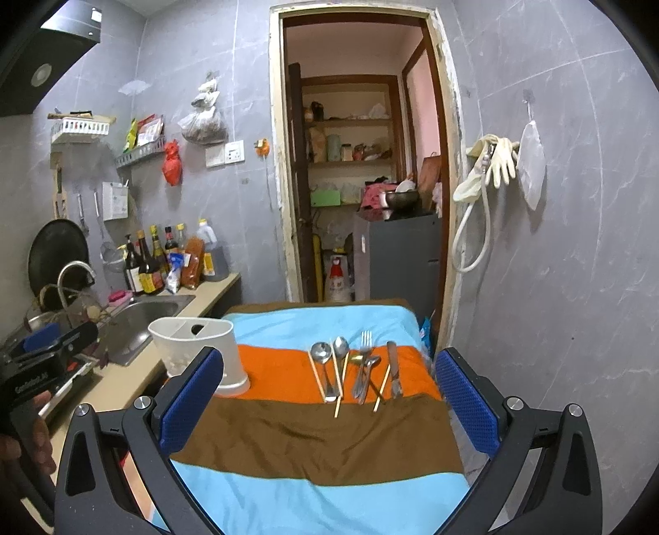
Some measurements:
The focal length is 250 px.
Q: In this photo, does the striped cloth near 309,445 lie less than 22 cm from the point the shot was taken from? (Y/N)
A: N.
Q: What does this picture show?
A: A gripper reaches towards a cloth-covered table with cutlery and a white plastic container on it, in a kitchen with grey walls and a doorway to a storage room.
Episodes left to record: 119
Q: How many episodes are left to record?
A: There are 119 episodes left to record.
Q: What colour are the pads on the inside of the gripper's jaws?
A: Dark blue
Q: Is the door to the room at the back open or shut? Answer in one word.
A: Open
